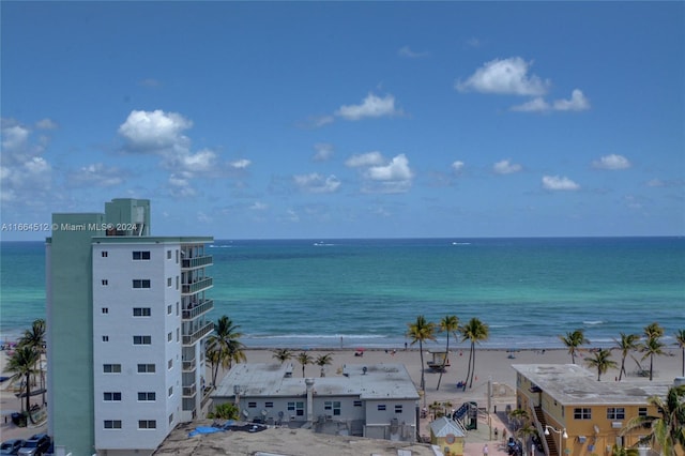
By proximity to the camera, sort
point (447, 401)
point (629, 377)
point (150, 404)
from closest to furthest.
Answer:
point (150, 404), point (447, 401), point (629, 377)

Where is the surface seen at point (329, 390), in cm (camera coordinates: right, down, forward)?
(-96, 1161, 4506)

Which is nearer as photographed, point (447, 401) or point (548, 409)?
point (548, 409)

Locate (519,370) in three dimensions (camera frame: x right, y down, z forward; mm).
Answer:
(14385, 11604, 51094)

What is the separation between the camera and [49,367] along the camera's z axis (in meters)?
41.8

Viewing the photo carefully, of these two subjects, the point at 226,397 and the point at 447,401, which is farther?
the point at 447,401

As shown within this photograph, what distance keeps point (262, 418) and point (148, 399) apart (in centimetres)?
816

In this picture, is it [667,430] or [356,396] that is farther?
[356,396]

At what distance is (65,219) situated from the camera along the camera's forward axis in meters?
40.8

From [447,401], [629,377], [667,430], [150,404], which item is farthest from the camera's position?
[629,377]

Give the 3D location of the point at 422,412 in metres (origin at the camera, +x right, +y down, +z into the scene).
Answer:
(6.74, 15.60, 53.16)

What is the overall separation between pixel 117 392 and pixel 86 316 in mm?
5288

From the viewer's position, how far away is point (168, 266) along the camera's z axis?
41156 millimetres

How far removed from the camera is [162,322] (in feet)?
132

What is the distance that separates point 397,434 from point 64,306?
23.8 metres

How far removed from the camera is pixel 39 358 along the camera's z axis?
56594 millimetres

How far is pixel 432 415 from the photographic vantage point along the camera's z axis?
52.0 metres

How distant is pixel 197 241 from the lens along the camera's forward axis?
1816 inches

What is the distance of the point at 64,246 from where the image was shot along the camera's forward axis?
4078 centimetres

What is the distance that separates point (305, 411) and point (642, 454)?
21352mm

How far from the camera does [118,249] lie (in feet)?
132

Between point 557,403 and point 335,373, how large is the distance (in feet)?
105

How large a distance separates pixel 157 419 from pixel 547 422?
26.7 meters
